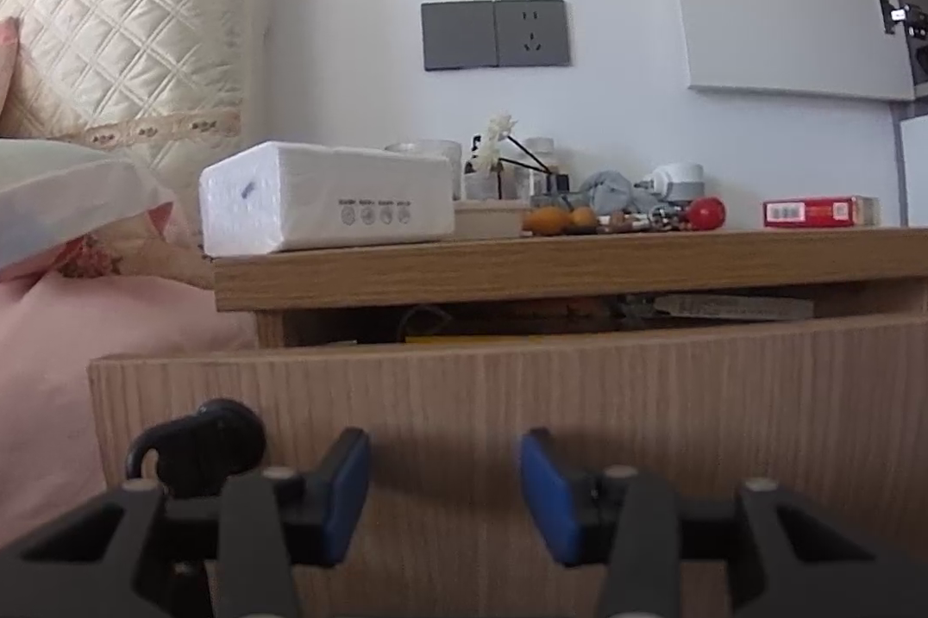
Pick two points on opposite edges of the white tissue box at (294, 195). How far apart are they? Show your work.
Physical span ≈ 15.4 cm
Opposite edges: (200, 203), (451, 183)
Span in pixels = √((451 - 200)² + (203 - 183)²) = 252 px
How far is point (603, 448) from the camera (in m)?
0.155
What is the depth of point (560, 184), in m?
0.630
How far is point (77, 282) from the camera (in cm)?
37.5
